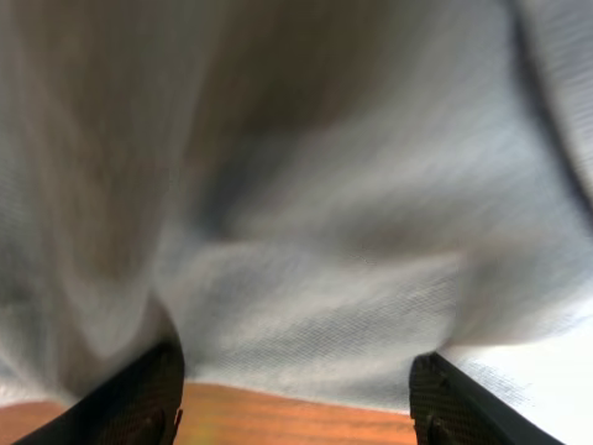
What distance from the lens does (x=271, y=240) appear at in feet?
0.266

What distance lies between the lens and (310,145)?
6.8 centimetres

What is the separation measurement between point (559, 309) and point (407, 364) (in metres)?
0.037

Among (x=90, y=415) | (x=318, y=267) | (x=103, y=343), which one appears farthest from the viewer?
(x=103, y=343)

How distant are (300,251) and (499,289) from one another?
44 mm

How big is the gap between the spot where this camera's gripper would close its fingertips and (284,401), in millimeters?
27

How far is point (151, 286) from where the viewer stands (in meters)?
0.093

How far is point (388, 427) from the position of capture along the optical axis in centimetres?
12.0

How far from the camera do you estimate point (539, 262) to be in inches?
3.15

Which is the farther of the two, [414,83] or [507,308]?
[507,308]

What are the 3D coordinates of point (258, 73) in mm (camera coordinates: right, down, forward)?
(-6, -23, 61)

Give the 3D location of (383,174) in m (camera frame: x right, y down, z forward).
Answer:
(0.015, -0.008, 0.071)

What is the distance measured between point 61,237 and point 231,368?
53 millimetres

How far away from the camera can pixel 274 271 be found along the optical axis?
0.086 metres

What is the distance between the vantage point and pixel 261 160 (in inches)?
2.77

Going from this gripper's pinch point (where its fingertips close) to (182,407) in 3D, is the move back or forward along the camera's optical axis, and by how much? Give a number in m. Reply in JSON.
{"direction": "forward", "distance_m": 0.026}

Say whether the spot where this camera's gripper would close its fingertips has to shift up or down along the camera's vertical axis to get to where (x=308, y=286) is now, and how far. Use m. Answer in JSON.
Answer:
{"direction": "up", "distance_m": 0.020}

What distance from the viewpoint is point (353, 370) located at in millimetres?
104

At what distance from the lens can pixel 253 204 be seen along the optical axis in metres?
0.076

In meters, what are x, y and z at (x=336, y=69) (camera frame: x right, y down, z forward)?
(0.006, -0.023, 0.060)

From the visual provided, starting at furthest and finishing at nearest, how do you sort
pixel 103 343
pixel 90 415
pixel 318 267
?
pixel 103 343, pixel 318 267, pixel 90 415

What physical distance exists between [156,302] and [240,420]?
5.5cm

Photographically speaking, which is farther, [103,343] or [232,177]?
[103,343]

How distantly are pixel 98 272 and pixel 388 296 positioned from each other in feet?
0.217

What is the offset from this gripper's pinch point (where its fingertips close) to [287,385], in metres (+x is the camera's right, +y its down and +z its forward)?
(-0.002, 0.011, 0.015)
